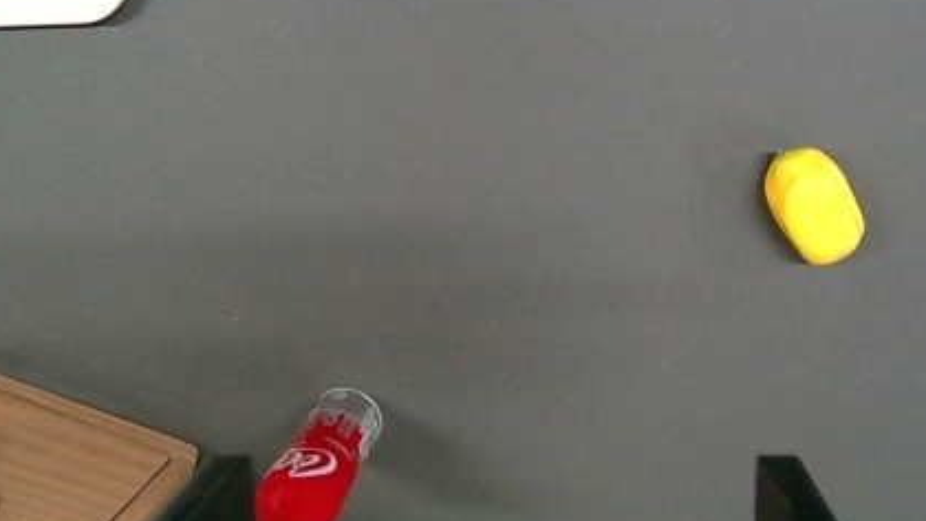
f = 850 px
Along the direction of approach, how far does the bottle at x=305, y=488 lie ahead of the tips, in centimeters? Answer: 34
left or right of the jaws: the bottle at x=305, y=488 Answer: left
